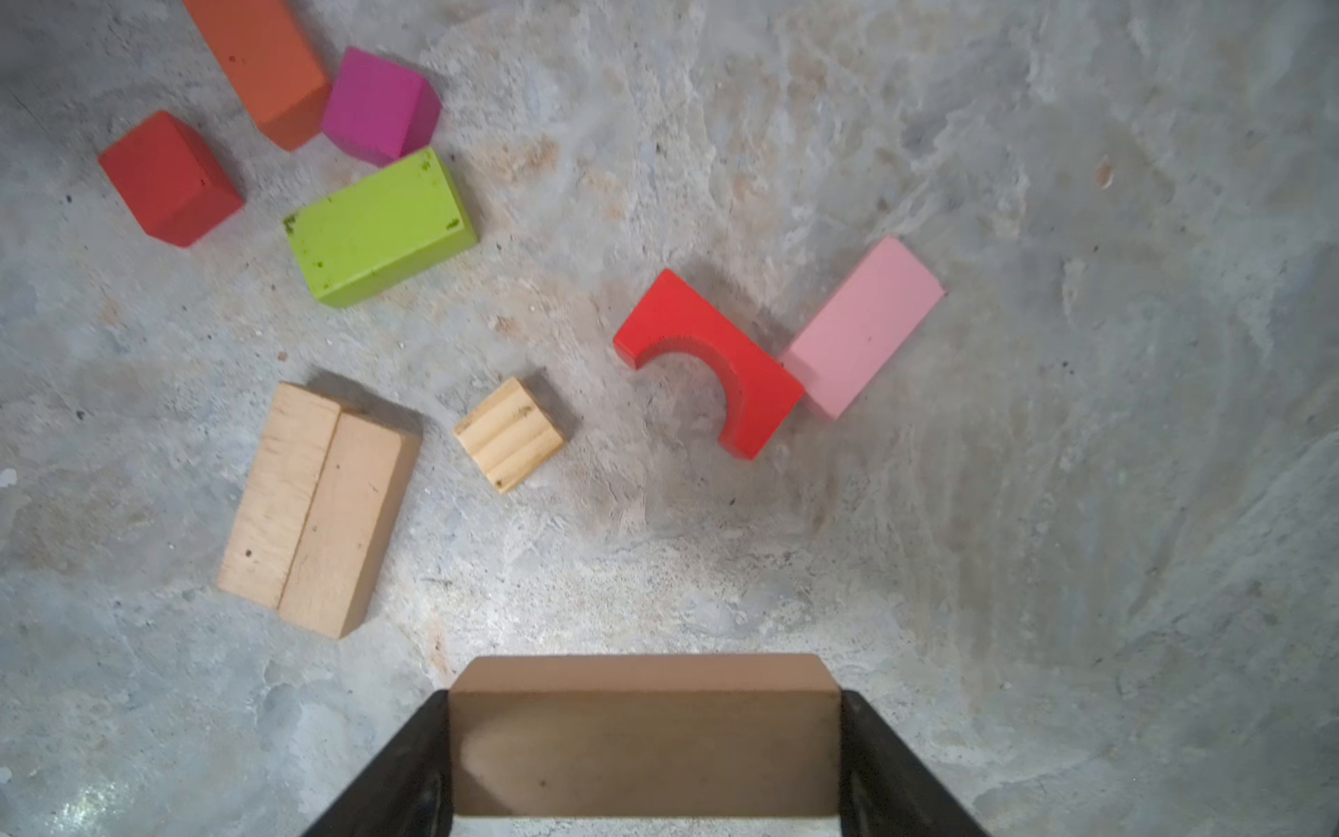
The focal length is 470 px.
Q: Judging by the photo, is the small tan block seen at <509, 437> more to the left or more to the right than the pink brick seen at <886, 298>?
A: Left
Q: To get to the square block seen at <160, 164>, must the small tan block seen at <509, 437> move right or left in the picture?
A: Left
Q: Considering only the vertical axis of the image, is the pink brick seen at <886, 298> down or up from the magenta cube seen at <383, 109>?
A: Down
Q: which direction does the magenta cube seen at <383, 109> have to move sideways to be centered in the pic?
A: Right
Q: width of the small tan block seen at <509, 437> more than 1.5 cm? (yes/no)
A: Yes
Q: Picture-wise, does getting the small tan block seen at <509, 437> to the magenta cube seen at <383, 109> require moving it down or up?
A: Up
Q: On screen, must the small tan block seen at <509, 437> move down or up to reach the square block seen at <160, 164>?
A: Up
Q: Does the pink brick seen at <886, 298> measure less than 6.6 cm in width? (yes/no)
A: Yes
